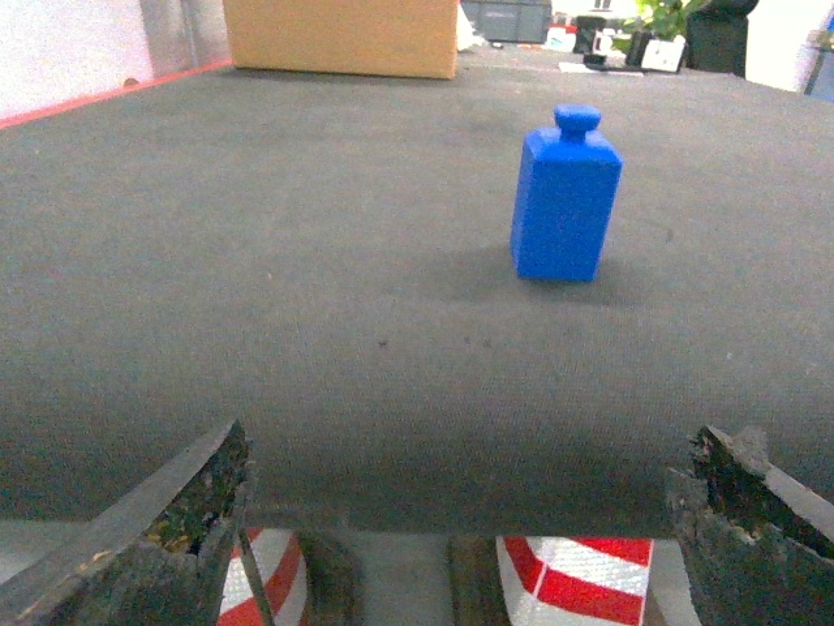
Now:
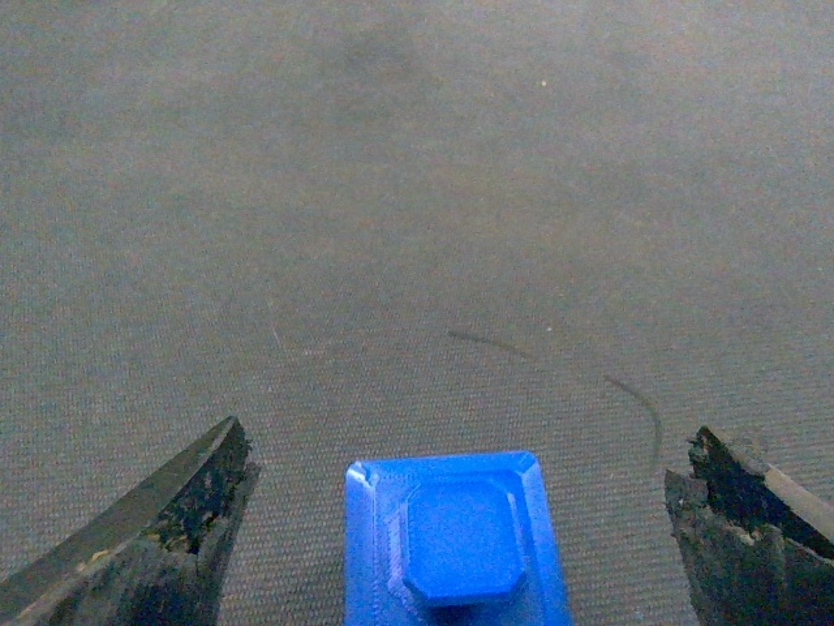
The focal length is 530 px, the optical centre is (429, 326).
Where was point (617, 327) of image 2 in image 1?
[654, 207]
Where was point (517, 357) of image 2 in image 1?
hidden
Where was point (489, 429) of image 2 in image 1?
hidden
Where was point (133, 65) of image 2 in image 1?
[353, 122]
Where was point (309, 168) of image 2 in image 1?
[467, 155]
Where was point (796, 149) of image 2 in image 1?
[778, 170]
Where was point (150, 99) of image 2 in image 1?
[367, 132]
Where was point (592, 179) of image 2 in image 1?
[639, 169]
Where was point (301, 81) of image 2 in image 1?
[454, 131]
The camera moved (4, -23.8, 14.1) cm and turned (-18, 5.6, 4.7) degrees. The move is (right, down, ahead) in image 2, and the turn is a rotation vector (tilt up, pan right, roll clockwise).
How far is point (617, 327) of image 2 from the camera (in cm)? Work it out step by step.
In image 1: (654, 207)
Lens distortion: small
With the camera's turn undone = (654, 207) rotated by (18, -5.6, -4.7) degrees = (602, 2)
Disparity in y = 2 - 327 = -325 px
Pixels from centre = 2 - 326 = -324 px
Depth = (focal length · move down - pixels from centre · move ahead) / disparity = (530 · (-23.8) - (-324) · 14.1) / (-325) = (-12614 - (-4568.4)) / (-325) = -8045.6 / (-325) = 24.8 cm
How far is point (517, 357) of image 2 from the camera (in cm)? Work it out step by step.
In image 1: hidden, so can't triangulate
Estimated depth ≈ 23.0 cm
